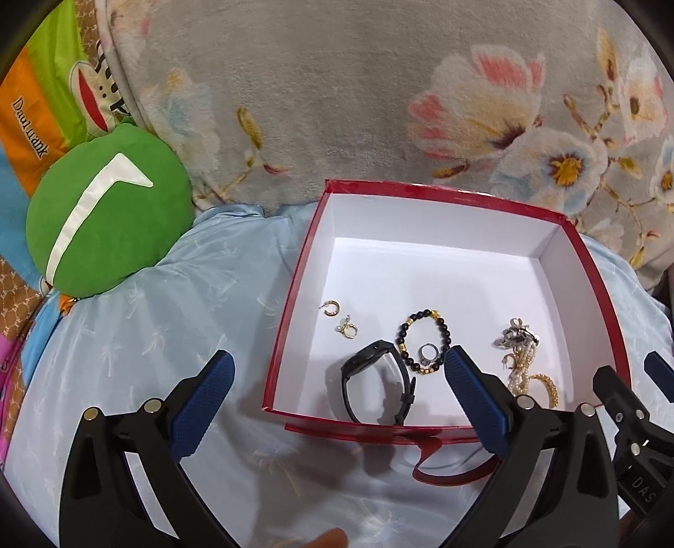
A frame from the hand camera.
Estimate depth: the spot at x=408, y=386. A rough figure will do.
It's 20cm away.
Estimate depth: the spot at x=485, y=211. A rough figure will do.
It's 27cm away.
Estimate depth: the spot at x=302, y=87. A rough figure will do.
It's 26cm away.
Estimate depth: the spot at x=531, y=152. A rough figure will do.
It's 26cm away.
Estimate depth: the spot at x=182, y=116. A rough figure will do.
It's 30cm away.
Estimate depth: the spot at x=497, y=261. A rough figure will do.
It's 31cm away.
